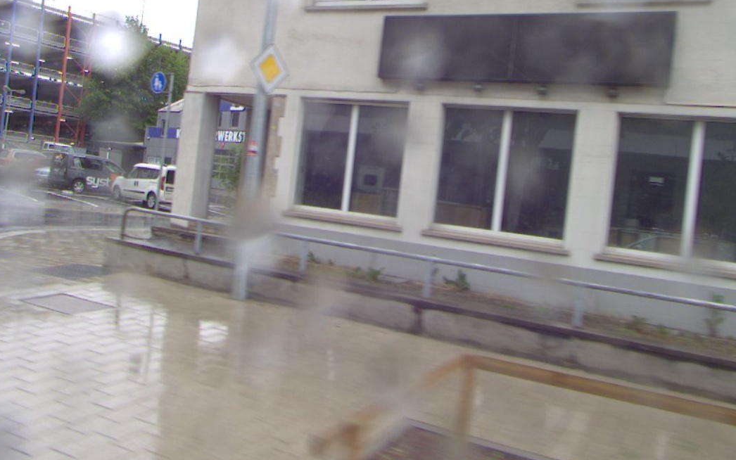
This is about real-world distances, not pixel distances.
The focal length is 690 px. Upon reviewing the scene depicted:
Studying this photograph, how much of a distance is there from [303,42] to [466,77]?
3.24 meters

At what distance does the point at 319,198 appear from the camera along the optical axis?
1610 centimetres

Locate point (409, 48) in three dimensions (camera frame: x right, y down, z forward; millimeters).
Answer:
(680, -2875, 11357)

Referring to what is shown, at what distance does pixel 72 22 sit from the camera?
64.4m

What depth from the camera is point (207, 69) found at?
13365mm

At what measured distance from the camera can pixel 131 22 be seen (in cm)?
6668

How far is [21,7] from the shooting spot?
6091 cm

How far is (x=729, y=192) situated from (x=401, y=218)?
15.7 feet

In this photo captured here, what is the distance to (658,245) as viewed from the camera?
10015 mm

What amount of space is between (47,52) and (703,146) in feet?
220

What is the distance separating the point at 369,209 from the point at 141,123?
58.2 metres

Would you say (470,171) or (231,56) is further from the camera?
(470,171)

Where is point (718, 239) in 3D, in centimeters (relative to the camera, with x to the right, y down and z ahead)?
(481, 12, 973)

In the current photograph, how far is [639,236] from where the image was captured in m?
11.7

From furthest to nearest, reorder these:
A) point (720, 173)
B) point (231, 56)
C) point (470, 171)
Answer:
point (470, 171) → point (231, 56) → point (720, 173)

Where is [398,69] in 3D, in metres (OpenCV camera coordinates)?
(0.50, -2.55, 11.39)

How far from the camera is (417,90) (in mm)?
11381

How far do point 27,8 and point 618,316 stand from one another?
2557 inches

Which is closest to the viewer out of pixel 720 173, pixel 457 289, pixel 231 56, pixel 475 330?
pixel 475 330

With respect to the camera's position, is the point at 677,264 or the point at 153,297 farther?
the point at 677,264

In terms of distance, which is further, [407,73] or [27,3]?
[27,3]

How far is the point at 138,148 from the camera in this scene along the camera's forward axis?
211 ft

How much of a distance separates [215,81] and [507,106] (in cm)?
575
